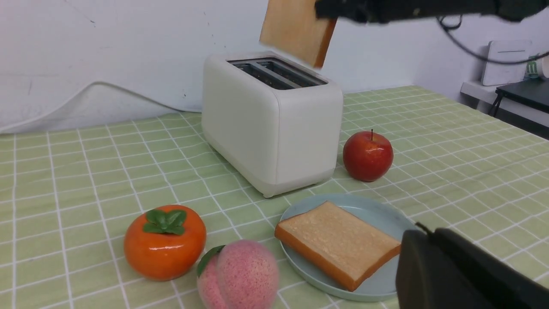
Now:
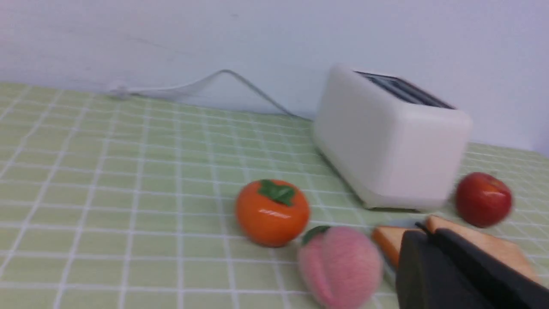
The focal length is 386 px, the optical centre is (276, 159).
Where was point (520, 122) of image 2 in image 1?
[397, 62]
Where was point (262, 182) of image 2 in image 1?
[149, 214]
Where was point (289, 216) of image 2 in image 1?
[182, 245]
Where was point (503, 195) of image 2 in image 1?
[383, 149]
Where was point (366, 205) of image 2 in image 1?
[265, 195]
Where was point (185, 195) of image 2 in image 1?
[72, 247]
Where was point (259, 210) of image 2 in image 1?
[148, 249]
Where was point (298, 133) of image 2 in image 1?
[189, 131]
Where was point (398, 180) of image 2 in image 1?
[287, 166]
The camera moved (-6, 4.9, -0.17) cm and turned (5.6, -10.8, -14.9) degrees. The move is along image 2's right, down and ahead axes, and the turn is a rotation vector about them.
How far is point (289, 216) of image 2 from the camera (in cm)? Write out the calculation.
In image 1: (182, 245)
Lens distortion: small
Without the rotation = (182, 245) rotated by (-5.6, 10.8, 14.9) degrees = (231, 264)
Disparity in x = 231 - 289 = -58 px
Pixels from centre = 231 - 276 = -45 px
Depth = (focal length * move right - pixels from centre * move ahead) / disparity = (386 * (-6) - (-45) * (-0.17)) / (-58) = (-2316 - 7.65) / (-58) = -2323.65 / (-58) = 40.1 cm
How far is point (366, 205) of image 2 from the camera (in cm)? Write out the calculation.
In image 1: (265, 195)
Lens distortion: small
Without the rotation = (265, 195) rotated by (-5.6, 10.8, 14.9) degrees = (324, 239)
Disparity in x = 324 - 366 = -42 px
Pixels from centre = 324 - 276 = 48 px
Depth = (focal length * move right - pixels from centre * move ahead) / disparity = (386 * (-6) - 48 * (-0.17)) / (-42) = (-2316 - (-8.16)) / (-42) = -2307.84 / (-42) = 54.9 cm
